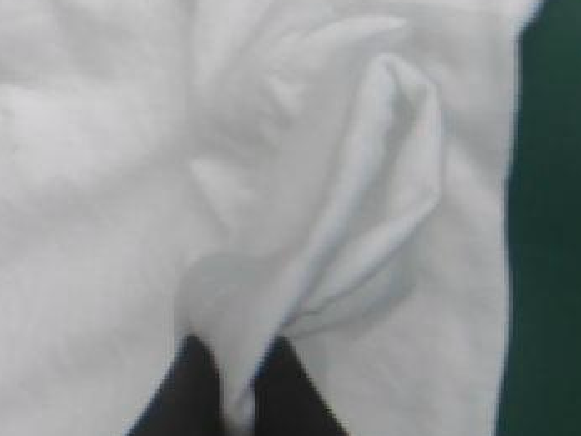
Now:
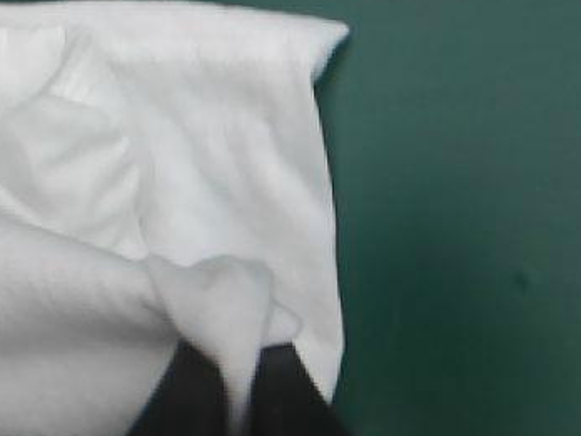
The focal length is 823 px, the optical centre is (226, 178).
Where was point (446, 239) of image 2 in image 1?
out of view
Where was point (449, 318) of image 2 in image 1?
out of view
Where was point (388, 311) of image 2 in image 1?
out of view
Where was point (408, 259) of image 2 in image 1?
out of view
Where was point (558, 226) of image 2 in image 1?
out of view
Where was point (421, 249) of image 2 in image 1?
out of view
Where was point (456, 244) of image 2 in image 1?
out of view
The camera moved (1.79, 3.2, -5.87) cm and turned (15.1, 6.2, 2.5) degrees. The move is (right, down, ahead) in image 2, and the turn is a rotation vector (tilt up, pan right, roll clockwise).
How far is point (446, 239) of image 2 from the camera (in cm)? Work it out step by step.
In image 1: out of view, so can't triangulate
Estimated depth ≈ 22.5 cm
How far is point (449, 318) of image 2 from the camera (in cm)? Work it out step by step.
In image 1: out of view, so can't triangulate
Estimated depth ≈ 22.4 cm
